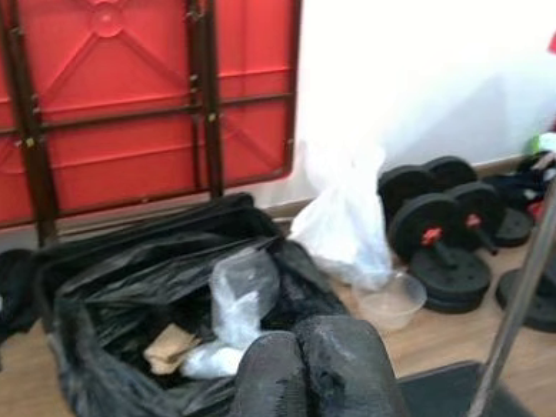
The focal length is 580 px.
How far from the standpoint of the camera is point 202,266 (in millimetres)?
988

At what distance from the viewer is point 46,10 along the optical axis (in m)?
1.040

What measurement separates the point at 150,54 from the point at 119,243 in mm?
395

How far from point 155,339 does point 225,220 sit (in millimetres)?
250

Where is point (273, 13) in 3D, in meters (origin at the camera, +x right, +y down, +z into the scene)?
(-0.011, -0.405, 1.235)

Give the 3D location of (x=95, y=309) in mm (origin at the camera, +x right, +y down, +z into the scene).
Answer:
(-294, 161, 912)

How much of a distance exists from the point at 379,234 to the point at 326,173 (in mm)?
210

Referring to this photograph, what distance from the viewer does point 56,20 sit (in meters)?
1.055

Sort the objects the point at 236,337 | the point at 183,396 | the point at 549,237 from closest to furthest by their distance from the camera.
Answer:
the point at 549,237 < the point at 183,396 < the point at 236,337

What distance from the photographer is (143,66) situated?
1.157 meters

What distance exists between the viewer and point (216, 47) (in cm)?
119.4

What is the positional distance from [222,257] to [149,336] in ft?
0.620

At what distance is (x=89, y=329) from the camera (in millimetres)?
860

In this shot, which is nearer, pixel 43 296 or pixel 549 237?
pixel 549 237

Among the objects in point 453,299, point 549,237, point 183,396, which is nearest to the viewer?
point 549,237

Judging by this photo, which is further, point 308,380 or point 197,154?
point 197,154

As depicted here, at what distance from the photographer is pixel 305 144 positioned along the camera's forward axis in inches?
56.63

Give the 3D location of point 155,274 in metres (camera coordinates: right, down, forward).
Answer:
(-0.209, 0.113, 0.972)

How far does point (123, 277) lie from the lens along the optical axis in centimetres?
96.7

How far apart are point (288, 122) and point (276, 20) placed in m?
0.227

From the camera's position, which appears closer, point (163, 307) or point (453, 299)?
point (163, 307)

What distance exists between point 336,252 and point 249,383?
49.93 inches

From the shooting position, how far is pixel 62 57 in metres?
1.085
